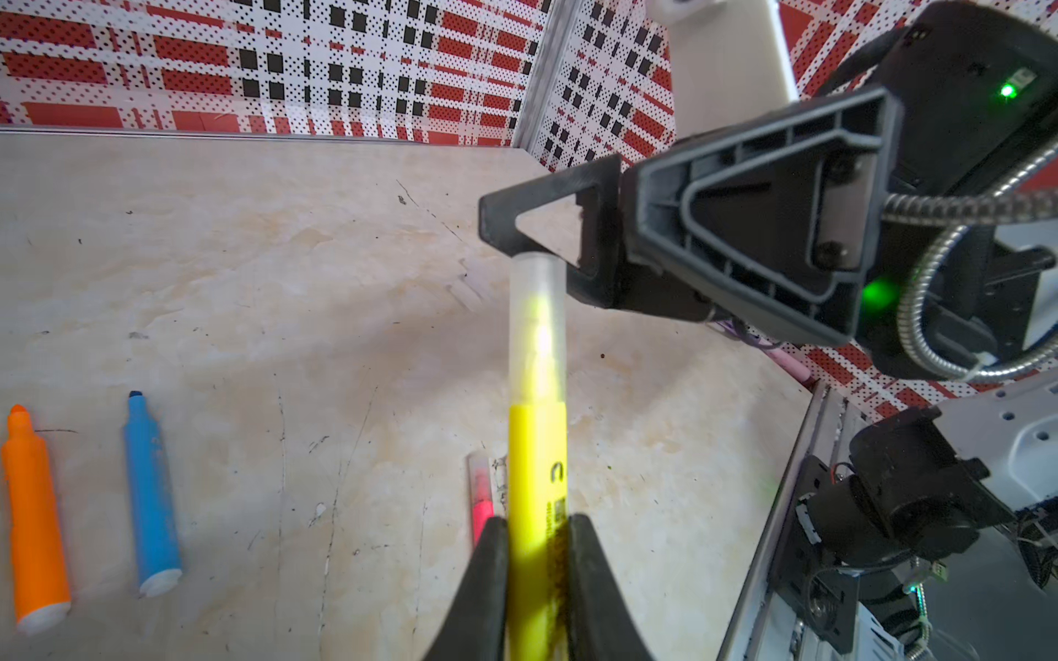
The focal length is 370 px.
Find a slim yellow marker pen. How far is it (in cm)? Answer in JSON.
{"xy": [538, 473], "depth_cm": 8.5}
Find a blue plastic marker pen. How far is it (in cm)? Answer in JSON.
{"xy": [145, 453], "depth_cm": 21.5}
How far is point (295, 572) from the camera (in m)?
0.214
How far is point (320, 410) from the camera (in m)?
0.281
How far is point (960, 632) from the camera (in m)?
0.356
